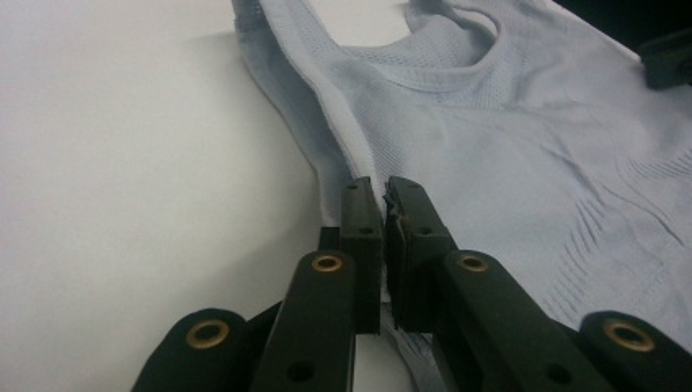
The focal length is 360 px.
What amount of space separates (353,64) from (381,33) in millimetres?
98

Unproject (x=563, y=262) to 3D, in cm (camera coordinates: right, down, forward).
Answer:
(11.7, 3.5, 18.9)

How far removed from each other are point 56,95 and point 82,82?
15 millimetres

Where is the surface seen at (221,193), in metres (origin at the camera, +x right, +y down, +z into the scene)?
(-0.062, -0.002, 0.175)

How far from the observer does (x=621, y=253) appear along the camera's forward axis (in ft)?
0.655

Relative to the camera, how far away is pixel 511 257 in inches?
7.20

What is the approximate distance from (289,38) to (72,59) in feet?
0.420

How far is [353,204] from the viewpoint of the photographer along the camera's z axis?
3.91 inches

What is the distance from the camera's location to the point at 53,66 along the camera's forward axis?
0.196 m

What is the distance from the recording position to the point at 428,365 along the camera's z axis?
13.2cm

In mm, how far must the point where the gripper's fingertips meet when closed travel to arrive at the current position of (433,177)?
88

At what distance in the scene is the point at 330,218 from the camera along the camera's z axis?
17.4cm

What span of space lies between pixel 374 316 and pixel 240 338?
0.035m

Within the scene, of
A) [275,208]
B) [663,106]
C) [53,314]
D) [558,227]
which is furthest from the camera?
[663,106]

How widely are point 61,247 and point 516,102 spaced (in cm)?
27.4

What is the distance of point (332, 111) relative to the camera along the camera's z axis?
0.164m

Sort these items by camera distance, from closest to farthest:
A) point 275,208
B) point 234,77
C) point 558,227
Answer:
point 275,208 → point 558,227 → point 234,77

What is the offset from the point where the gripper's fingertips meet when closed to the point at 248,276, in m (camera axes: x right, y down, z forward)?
(-0.052, 0.028, 0.042)

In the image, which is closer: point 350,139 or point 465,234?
point 350,139

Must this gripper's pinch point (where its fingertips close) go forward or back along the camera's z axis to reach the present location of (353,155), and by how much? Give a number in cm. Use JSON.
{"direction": "forward", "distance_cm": 3.5}

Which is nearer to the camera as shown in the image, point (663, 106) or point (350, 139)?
point (350, 139)

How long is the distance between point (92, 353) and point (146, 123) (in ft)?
0.375

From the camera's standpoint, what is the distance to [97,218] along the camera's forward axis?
155mm

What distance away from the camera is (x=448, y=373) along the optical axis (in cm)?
7.2

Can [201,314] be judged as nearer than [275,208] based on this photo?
Yes

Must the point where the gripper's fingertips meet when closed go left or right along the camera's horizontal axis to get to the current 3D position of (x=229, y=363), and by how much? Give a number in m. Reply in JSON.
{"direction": "left", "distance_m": 0.028}

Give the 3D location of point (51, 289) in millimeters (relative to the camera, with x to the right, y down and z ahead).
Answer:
(-114, 36, 136)
